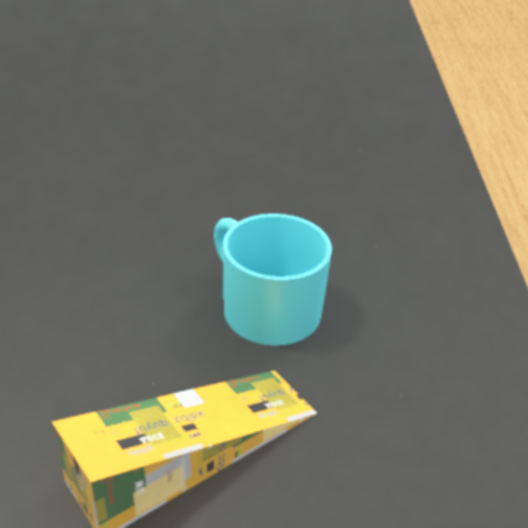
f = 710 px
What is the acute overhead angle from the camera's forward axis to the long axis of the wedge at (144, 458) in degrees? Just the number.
51
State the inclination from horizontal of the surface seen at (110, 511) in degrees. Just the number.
90
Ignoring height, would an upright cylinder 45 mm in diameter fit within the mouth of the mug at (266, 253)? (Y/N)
Y
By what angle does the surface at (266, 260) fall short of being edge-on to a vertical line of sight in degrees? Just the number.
1
